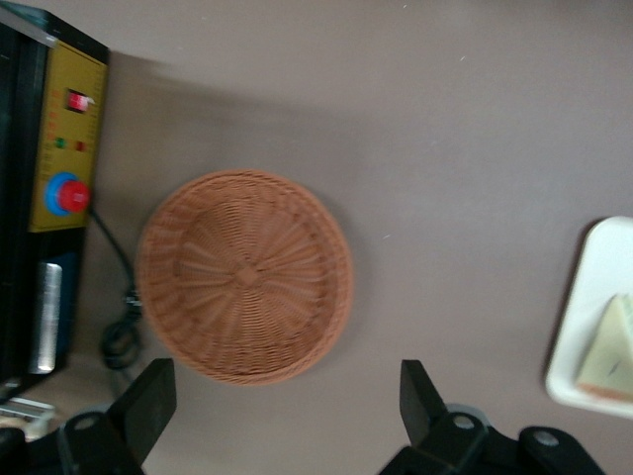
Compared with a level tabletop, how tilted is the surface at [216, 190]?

roughly 57°

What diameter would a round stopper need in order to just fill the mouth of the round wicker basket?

roughly 10.8 inches

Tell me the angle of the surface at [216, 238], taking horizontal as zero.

roughly 1°

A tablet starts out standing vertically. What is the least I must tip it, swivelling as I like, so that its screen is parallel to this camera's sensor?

roughly 82°

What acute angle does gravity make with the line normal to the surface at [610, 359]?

roughly 2°

